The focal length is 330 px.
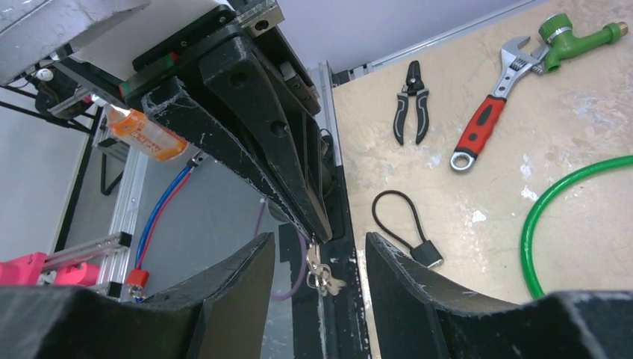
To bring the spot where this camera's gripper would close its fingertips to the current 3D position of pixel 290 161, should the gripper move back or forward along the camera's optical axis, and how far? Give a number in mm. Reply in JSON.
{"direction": "forward", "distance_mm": 20}

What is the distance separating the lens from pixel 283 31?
627mm

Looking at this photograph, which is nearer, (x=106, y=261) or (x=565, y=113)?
(x=565, y=113)

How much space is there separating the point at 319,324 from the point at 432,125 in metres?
0.35

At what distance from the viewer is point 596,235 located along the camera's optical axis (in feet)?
1.23

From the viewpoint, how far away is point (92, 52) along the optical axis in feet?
0.41

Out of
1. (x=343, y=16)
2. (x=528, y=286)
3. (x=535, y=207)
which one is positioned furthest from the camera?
(x=343, y=16)

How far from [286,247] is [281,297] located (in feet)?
0.26

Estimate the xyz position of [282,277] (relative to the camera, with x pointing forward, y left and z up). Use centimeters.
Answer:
(51.8, 6.4, -14.9)

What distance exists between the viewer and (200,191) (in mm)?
686

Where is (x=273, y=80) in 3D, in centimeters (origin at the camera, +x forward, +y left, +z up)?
(15.8, 2.4, 5.1)

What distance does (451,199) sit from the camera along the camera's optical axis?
0.47 meters

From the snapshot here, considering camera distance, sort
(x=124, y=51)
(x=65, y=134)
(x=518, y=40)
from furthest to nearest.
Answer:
(x=65, y=134) → (x=518, y=40) → (x=124, y=51)

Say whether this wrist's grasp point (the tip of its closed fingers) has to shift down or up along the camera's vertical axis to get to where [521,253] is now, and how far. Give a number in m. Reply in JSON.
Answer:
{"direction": "down", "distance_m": 0.059}

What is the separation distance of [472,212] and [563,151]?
0.473ft

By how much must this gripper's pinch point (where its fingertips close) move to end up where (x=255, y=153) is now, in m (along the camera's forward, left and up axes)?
(0.018, 0.032, 0.042)

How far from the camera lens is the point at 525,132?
46.1 cm

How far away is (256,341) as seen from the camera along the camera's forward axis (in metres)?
0.10

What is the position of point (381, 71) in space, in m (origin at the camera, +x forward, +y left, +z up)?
(0.629, -0.114, 0.218)

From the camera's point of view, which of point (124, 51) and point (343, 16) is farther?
point (343, 16)

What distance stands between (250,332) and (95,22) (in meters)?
0.10

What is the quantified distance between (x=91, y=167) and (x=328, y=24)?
2.76 metres

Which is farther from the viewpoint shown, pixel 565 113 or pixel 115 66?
pixel 565 113

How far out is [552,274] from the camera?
37.7 centimetres

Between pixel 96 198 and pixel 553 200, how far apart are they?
109.14 inches

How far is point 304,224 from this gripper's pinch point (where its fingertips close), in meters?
0.04

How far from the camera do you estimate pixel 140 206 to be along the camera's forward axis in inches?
29.51
